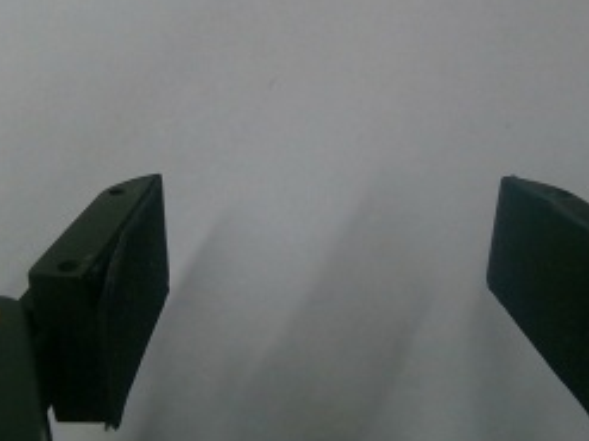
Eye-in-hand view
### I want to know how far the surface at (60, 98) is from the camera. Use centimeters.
Depth: 14 cm.

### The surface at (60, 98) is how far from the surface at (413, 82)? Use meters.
Estimated: 0.10 m.

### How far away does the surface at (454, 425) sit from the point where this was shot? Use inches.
About 5 in.

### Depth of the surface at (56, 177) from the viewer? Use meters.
0.13 m, roughly.

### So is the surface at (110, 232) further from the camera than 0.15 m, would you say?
No

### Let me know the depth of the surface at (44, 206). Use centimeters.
Close to 12 cm.

